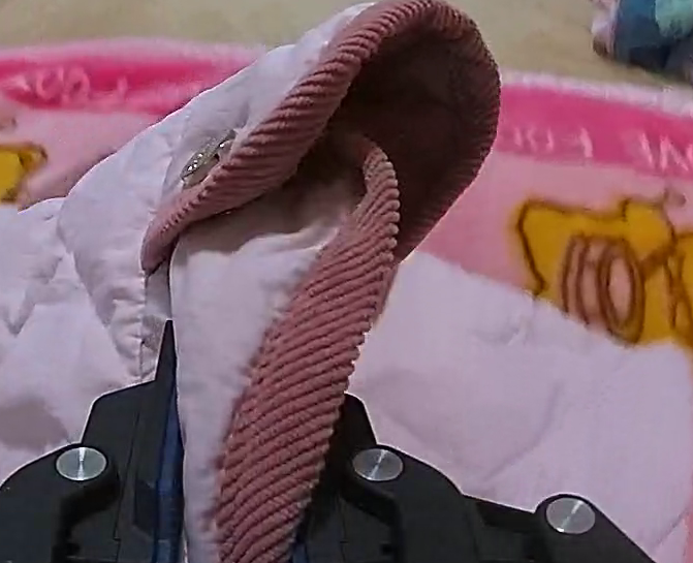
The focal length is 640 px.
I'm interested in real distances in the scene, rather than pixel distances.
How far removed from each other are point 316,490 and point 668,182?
1.560 ft

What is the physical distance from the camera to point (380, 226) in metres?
0.094

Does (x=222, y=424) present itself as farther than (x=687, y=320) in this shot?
No

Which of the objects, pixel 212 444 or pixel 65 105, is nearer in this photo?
pixel 212 444

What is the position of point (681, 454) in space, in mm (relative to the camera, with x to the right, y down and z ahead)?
(150, 80, 246)

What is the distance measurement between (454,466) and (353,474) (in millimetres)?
180

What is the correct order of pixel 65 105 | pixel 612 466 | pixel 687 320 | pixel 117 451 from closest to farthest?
pixel 117 451, pixel 612 466, pixel 687 320, pixel 65 105

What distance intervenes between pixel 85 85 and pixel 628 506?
569mm

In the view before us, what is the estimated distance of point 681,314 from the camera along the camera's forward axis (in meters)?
0.367

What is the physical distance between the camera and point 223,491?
7.7cm

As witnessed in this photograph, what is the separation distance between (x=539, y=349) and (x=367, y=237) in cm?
23.7

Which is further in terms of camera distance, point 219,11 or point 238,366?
point 219,11

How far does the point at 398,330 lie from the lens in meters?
0.332

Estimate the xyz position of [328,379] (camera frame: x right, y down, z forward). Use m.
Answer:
(-0.002, 0.013, 0.084)

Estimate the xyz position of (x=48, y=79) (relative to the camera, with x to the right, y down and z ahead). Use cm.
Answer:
(-29.2, -19.7, 55.2)

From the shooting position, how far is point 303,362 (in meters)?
0.085

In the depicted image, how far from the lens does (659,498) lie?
0.232 m

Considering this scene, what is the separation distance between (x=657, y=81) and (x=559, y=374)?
0.466 m

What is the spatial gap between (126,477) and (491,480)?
7.67 inches

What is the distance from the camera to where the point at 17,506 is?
0.216 ft

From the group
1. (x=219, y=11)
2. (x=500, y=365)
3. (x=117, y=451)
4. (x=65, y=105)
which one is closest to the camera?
(x=117, y=451)

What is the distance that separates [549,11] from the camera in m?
0.741

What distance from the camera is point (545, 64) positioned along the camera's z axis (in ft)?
2.070
